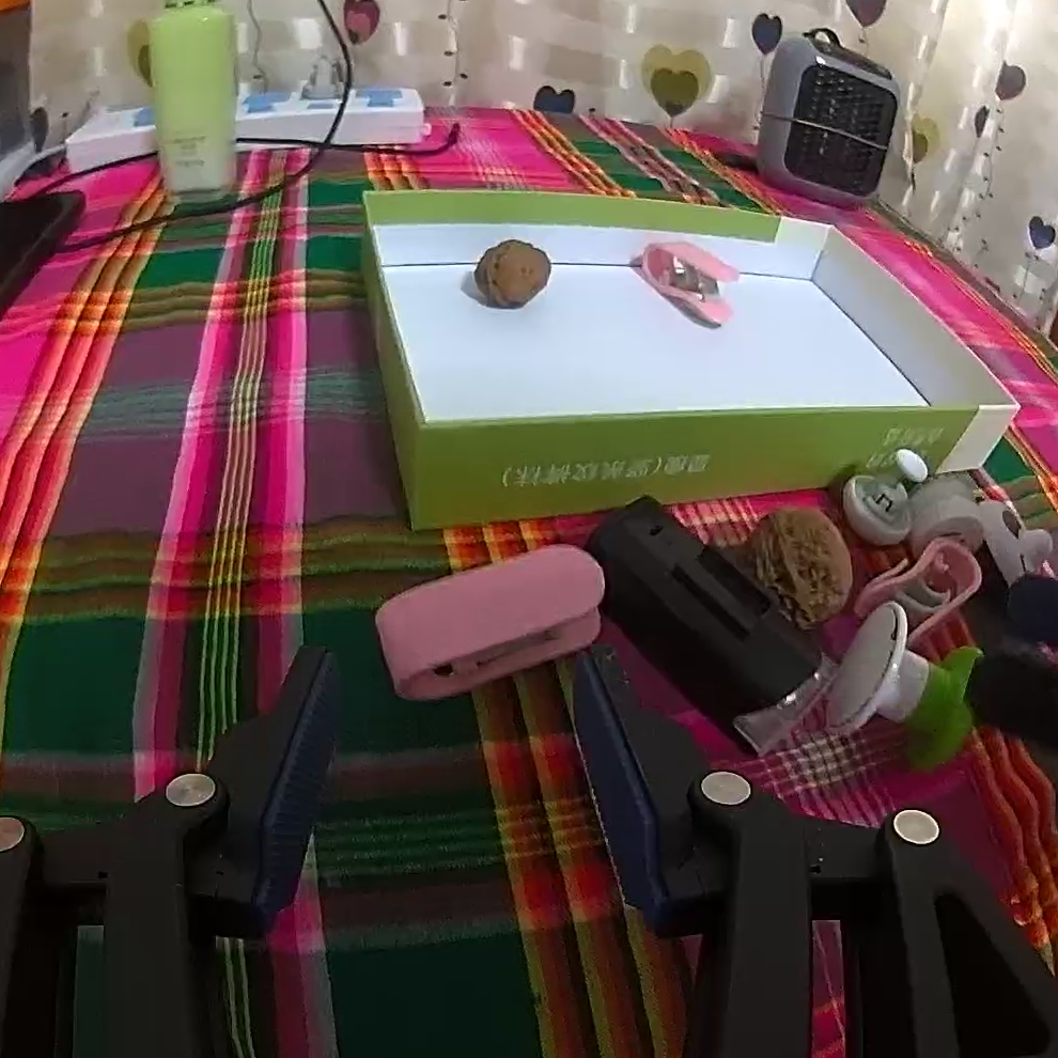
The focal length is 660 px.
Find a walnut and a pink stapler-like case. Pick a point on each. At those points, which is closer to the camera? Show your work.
Walnut: at (511, 274), depth ~ 23.4 cm
Pink stapler-like case: at (492, 619), depth ~ 13.1 cm
Depths: 13.1 < 23.4
Answer: pink stapler-like case
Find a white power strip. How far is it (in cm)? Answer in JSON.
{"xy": [284, 117], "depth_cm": 37.2}
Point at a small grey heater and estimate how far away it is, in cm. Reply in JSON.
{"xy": [826, 117], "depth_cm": 38.1}
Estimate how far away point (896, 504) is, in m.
0.170
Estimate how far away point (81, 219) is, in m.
0.303
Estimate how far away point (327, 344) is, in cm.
22.5
